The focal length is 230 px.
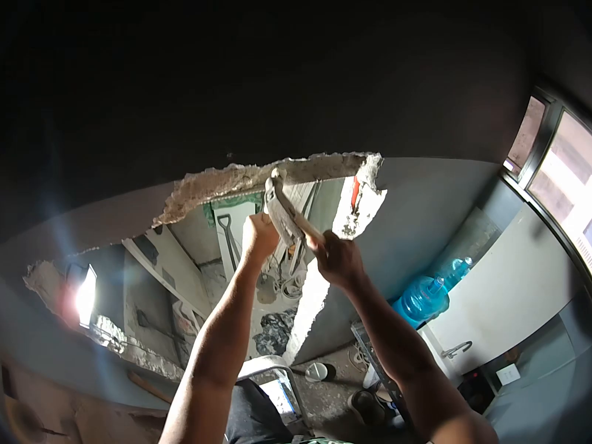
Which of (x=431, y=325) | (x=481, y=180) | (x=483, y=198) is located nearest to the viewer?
(x=481, y=180)

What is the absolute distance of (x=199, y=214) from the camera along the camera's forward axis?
2.27 m

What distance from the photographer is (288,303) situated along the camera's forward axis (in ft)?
8.67

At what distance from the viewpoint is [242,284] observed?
1.257ft

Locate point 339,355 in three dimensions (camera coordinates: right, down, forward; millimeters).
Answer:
(488, 1511, 2227)

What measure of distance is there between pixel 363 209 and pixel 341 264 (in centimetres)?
31.2

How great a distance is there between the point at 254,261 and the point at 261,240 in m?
0.04

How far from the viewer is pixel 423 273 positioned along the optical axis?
1.32m

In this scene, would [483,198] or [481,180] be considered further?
[483,198]

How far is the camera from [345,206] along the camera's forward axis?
2.304ft

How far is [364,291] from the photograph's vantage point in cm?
39.6

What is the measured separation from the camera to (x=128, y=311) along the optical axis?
116.4 centimetres

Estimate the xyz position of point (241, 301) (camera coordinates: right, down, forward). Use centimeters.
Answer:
(-9.5, 13.6, 36.9)

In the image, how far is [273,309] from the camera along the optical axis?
2.60 metres

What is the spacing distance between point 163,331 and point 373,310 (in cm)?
204.9

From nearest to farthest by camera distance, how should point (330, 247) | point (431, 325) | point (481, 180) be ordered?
1. point (330, 247)
2. point (481, 180)
3. point (431, 325)

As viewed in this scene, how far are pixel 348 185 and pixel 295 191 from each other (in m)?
1.72

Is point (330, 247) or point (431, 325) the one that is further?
point (431, 325)

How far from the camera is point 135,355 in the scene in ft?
2.47

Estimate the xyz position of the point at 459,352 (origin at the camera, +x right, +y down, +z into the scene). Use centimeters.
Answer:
(114.1, 89.4, 107.5)

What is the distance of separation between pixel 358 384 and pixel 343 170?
2.40m

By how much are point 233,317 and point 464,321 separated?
5.004 feet
